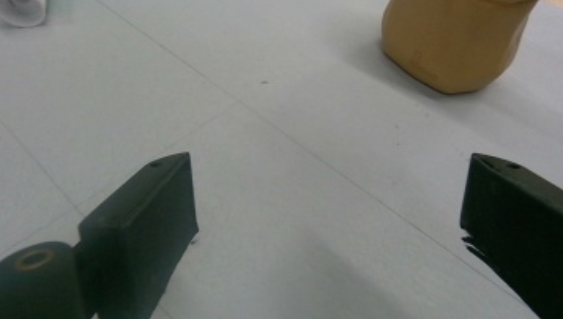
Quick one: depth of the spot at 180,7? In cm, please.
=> 25
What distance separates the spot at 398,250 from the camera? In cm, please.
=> 15
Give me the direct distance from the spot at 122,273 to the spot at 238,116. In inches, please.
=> 5
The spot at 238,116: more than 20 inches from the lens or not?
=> No
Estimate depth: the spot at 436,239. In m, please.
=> 0.15
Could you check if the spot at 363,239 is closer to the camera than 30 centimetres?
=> Yes
